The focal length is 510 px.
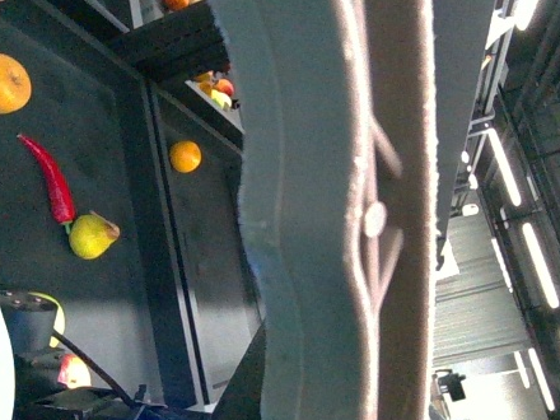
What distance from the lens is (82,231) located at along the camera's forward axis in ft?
2.464

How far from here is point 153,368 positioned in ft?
2.819

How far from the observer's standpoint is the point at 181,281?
92.7cm

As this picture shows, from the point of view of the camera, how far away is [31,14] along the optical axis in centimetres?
77.0

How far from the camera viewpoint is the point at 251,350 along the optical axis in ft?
0.276

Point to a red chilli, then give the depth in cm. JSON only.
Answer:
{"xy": [49, 176], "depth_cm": 72.6}

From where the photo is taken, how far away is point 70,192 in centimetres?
77.4

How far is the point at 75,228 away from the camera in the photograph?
752 mm

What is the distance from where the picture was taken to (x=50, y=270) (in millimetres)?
694
